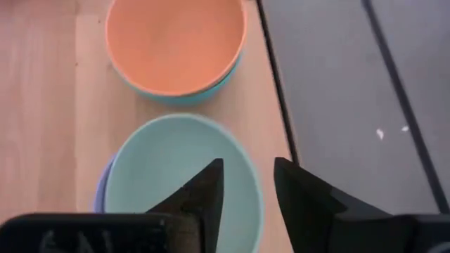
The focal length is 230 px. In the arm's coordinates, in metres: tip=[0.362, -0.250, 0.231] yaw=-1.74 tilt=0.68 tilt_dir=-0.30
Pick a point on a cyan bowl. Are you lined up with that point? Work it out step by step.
Cyan bowl: pixel (174, 145)
Going straight down, the gripper lands at: (215, 190)
Error right in the image ≈ -0.050 m
Error up in the image ≈ 0.038 m
Image right, in the arm's axes = (cos(yaw), sin(yaw)) = (cos(-1.74), sin(-1.74)) = (-0.168, -0.986)
Image up, in the arm's axes = (-sin(yaw), cos(yaw)) = (0.986, -0.168)
Move = error right × image right + error up × image up = -0.050 × (-0.168, -0.986) + 0.038 × (0.986, -0.168) = (0.046, 0.043) m
Goal = tip + move = (0.362, -0.250) + (0.046, 0.043) = (0.408, -0.207) m
Distance to move = √(0.046² + 0.043²) = 0.063 m
Lined up (within 0.02 m)? 0.063 ≥ 0.02, so no
